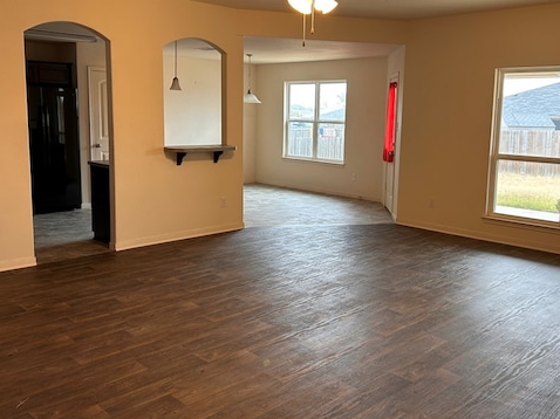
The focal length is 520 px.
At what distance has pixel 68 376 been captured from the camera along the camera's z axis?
2796 mm

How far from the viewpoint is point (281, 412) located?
8.14ft

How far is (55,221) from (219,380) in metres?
4.63

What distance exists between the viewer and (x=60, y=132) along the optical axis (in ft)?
23.1

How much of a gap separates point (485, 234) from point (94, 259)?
4228mm

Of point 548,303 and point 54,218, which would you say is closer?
point 548,303

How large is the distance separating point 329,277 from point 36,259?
271cm

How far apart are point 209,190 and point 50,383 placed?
11.3 ft

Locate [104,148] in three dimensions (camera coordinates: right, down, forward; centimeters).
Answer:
(-258, -91, 768)

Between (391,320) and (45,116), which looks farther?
(45,116)

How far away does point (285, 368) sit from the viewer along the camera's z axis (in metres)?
2.90

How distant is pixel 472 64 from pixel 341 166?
11.7 feet

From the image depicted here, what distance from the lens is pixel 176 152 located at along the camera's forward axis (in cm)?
549

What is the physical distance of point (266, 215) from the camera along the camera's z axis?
7.11 m

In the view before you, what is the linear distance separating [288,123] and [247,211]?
304 centimetres

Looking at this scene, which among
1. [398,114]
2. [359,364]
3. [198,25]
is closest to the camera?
[359,364]

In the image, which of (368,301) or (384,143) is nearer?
(368,301)

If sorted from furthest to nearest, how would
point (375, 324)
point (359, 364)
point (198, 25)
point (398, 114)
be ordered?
point (398, 114) → point (198, 25) → point (375, 324) → point (359, 364)

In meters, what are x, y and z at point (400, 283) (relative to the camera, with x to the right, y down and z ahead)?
(1.00, 0.62, 4.32)

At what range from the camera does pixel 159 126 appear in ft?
17.8

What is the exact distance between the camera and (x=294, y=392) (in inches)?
104

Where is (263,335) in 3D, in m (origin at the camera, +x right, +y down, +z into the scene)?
(-0.10, 0.79, 3.31)

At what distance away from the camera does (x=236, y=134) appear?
6053mm
